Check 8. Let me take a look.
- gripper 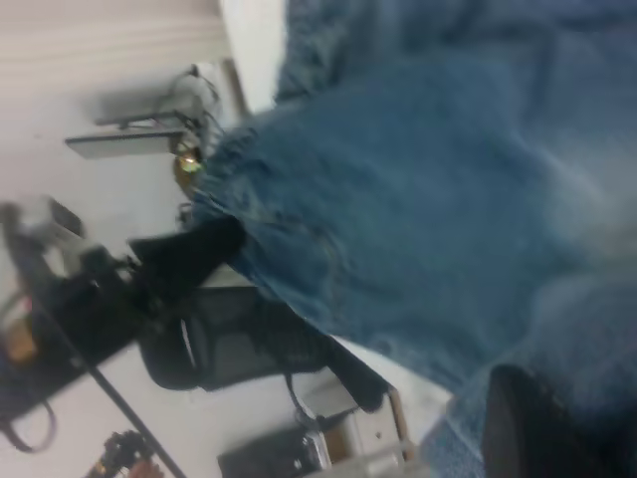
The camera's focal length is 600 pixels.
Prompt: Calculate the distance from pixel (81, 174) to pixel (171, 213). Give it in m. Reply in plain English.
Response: Roughly 0.43m.

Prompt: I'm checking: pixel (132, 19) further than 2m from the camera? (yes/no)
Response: no

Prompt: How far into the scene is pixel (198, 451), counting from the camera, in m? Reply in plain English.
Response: 2.61m from the camera.

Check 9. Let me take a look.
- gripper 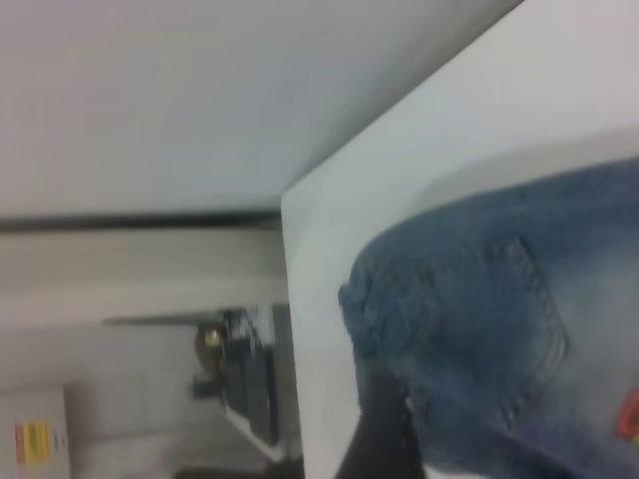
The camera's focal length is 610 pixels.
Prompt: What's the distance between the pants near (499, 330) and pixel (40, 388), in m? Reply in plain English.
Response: I get 2.78m.

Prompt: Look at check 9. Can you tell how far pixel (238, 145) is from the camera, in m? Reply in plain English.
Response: It's roughly 0.64m from the lens.

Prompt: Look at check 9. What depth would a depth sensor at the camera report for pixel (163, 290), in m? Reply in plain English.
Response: Around 0.94m.

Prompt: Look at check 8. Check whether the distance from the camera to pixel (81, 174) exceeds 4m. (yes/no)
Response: no

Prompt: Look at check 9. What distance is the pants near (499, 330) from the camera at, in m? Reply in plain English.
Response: The camera is 0.36m from the pants near (499, 330).

